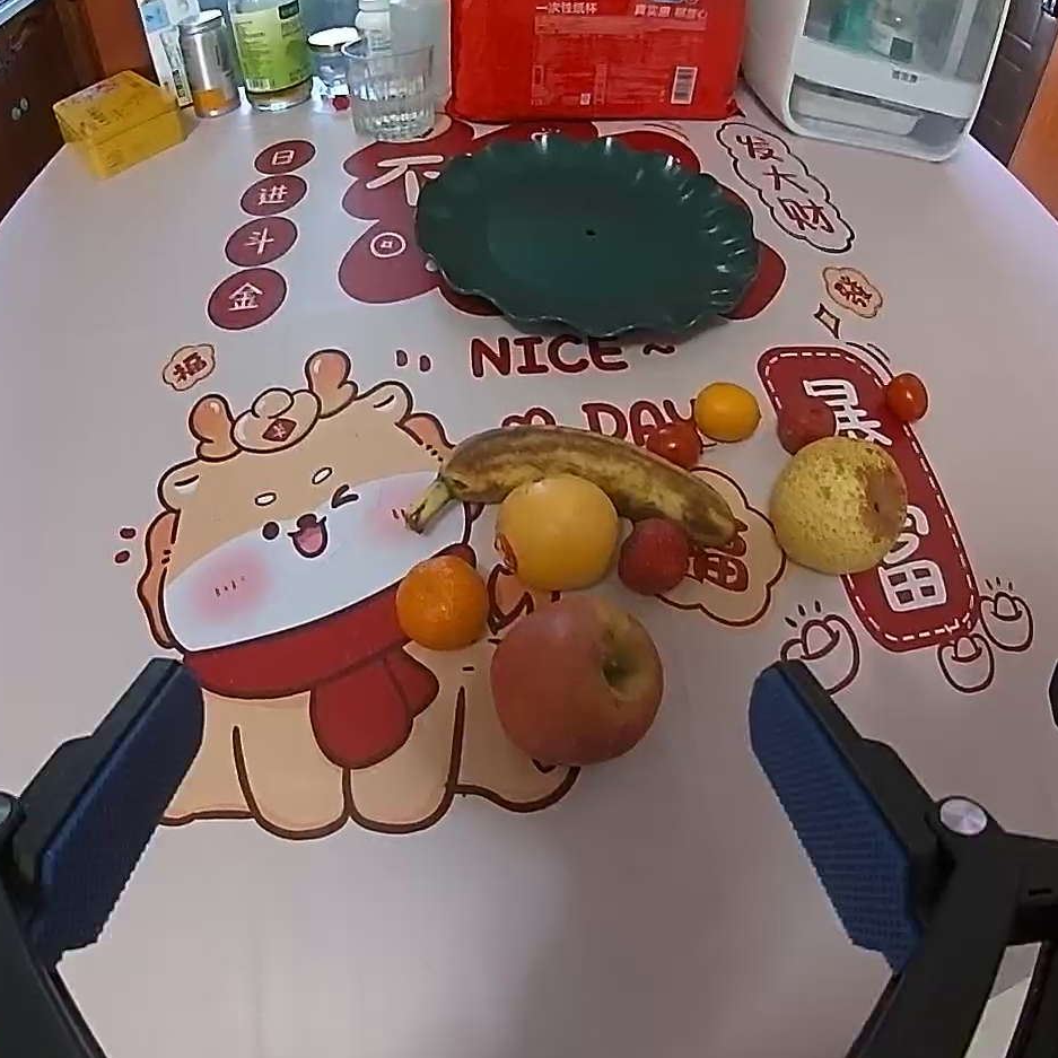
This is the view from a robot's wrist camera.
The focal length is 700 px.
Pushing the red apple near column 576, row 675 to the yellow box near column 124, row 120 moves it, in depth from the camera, farther
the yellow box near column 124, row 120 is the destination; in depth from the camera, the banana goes farther
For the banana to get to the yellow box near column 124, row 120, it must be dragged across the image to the left.
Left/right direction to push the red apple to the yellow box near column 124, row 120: left.
